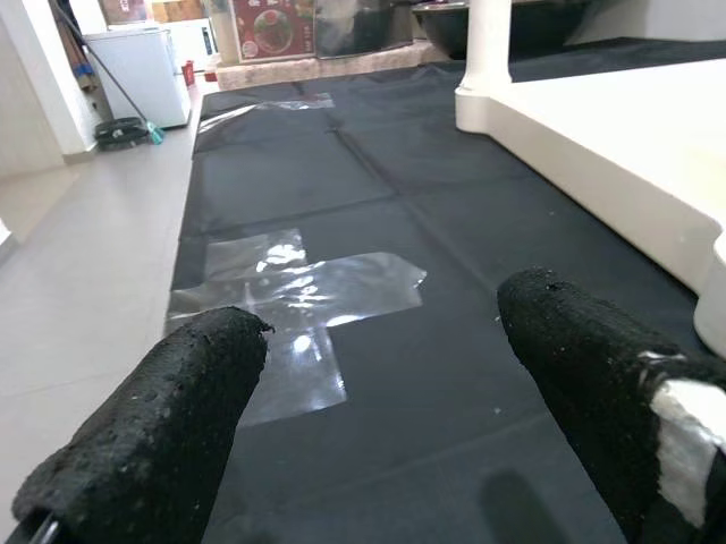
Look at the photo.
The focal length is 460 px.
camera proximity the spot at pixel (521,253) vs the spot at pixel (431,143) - The spot at pixel (521,253).
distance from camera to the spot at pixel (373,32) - 116.1 centimeters.
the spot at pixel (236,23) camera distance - 107.8 centimeters.
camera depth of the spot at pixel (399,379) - 17.8 centimeters.
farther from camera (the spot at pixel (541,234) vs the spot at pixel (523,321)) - The spot at pixel (541,234).
